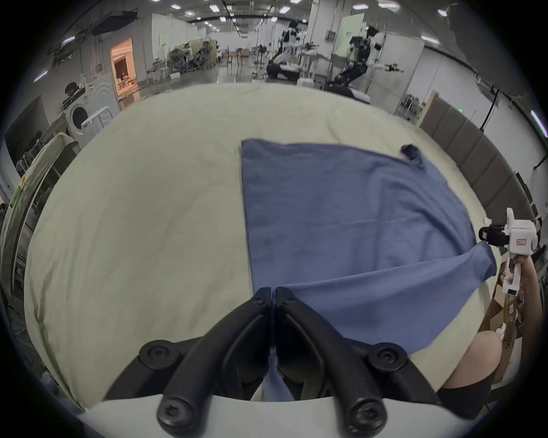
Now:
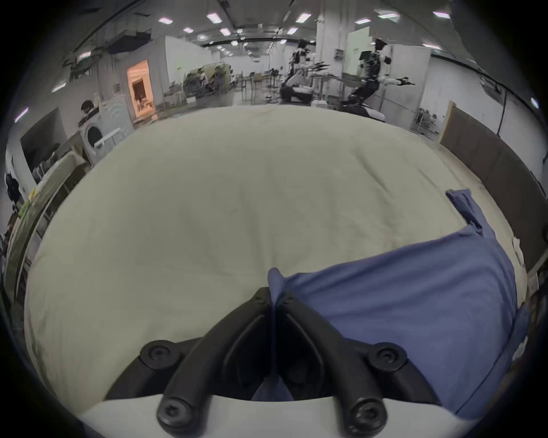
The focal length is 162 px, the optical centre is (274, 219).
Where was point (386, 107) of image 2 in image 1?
[373, 90]
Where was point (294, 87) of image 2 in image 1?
[281, 65]
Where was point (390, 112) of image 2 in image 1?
[376, 95]
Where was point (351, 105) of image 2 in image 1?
[337, 85]
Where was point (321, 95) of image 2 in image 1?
[308, 74]
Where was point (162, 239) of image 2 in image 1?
[181, 173]
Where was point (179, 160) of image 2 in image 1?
[183, 127]
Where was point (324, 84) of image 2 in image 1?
[312, 63]
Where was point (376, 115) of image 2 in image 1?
[361, 96]
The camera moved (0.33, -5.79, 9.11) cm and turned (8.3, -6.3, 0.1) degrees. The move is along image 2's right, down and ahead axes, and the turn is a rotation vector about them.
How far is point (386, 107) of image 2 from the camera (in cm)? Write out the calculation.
In image 1: (373, 90)
Lens distortion: too large to triangulate
Depth by eye ≈ 207.5 cm
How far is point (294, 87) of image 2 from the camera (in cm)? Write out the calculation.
In image 1: (281, 65)
Lens distortion: too large to triangulate
Depth by eye ≈ 271.8 cm
